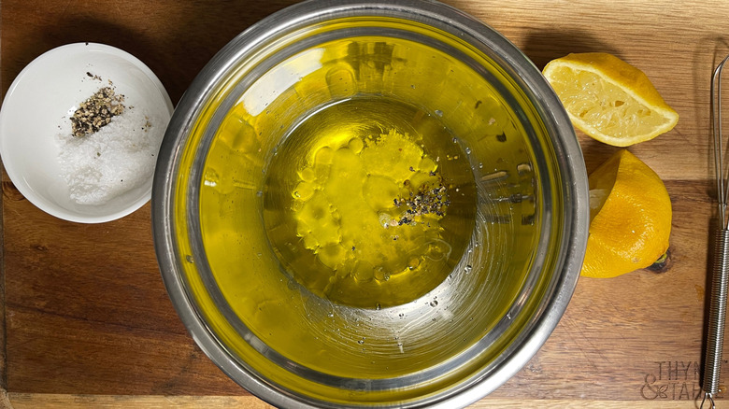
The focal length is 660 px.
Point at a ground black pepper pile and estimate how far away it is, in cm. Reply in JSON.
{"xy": [423, 203], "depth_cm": 36.2}
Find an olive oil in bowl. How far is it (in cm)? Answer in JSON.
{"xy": [368, 202], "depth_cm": 36.1}
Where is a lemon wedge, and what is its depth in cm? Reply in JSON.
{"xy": [609, 98], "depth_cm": 36.4}
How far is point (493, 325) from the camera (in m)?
0.31
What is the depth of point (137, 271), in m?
0.38
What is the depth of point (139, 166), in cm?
36.8
